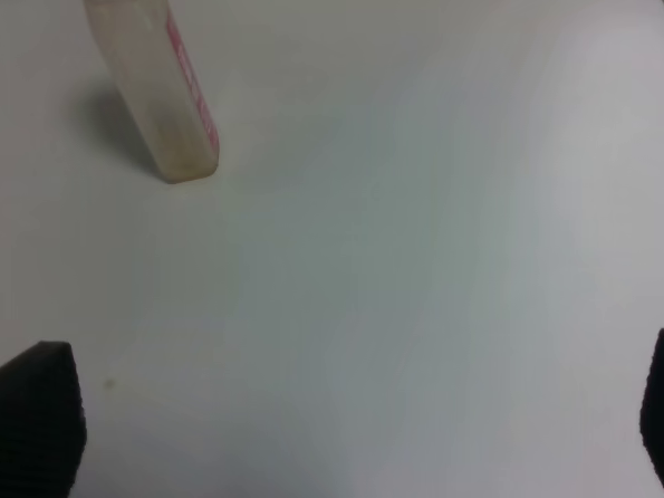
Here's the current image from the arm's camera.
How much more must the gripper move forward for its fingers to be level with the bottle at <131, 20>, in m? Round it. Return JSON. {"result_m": 0.25}
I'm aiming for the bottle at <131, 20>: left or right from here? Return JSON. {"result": "left"}
